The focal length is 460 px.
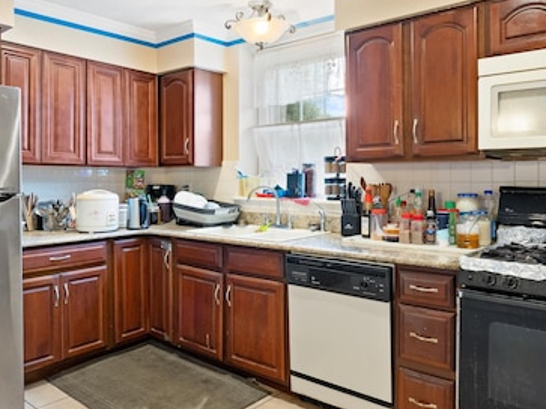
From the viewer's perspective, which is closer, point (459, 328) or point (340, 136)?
point (459, 328)

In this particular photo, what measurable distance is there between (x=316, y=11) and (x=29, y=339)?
2815 millimetres

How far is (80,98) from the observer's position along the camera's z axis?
364cm

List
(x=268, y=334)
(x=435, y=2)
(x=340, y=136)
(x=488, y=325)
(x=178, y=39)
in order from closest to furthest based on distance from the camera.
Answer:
(x=488, y=325)
(x=435, y=2)
(x=268, y=334)
(x=340, y=136)
(x=178, y=39)

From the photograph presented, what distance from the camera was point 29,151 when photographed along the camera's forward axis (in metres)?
3.40

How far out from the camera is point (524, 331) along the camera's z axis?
1693 millimetres

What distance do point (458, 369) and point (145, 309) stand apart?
2426mm

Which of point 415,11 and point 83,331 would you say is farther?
point 83,331

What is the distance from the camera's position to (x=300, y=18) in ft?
11.0

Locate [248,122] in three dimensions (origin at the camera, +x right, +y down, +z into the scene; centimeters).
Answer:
(-18, -70, 392)

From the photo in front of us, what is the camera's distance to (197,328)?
3239 millimetres

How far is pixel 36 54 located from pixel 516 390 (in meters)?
3.55

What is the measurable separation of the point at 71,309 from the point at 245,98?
6.57ft

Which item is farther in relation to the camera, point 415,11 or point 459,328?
point 415,11

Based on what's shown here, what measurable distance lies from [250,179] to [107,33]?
1.59m

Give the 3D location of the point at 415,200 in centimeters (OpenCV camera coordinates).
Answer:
(86, -2, 263)

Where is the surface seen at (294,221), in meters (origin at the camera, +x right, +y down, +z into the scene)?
(0.17, 0.12, 3.40)

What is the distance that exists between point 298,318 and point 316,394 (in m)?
0.41

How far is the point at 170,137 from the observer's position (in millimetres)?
4008

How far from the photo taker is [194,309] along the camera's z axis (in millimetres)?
3254

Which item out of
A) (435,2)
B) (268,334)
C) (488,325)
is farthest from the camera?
(268,334)

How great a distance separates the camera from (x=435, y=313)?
79.3 inches

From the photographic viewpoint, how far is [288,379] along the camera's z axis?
268 centimetres
